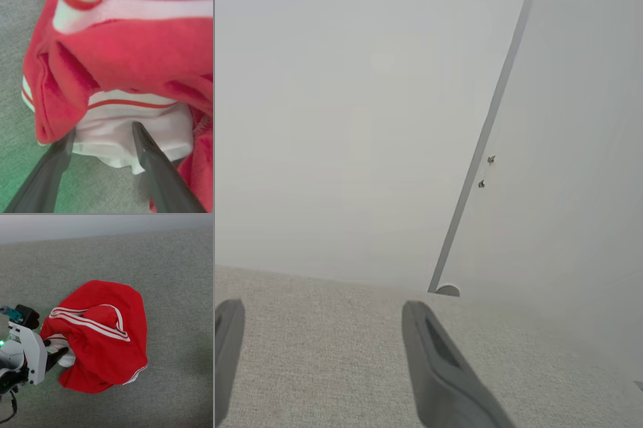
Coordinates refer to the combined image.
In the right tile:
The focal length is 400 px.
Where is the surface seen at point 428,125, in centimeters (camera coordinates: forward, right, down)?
(55.2, -0.4, -11.2)

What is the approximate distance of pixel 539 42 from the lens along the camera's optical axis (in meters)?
0.588

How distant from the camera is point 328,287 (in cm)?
38.7

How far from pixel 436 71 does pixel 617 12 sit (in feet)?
0.801

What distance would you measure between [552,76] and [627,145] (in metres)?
0.167

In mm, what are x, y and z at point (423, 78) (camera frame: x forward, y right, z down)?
(531, -9, -165)

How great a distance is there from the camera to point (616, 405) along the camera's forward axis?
0.355 meters

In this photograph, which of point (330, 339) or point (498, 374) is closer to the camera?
point (330, 339)

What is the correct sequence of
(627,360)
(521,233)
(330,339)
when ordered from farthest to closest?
(627,360) > (521,233) > (330,339)

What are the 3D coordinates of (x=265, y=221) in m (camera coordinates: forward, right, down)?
(0.533, -0.227, 0.006)

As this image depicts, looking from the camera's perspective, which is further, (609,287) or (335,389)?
(609,287)

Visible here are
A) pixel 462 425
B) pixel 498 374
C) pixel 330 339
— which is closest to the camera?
pixel 462 425

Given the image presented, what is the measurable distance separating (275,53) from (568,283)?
1.963 feet

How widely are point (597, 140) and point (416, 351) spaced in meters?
0.641

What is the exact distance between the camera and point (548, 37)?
1.932 feet

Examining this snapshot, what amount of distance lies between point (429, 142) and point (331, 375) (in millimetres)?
370

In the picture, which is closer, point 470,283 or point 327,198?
point 327,198

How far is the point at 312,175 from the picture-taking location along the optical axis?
0.530 metres

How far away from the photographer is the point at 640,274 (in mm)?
791

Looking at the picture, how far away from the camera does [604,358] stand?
43.8 centimetres

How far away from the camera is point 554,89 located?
24.51 inches

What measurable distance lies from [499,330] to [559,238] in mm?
352

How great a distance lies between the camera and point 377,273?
61.1cm
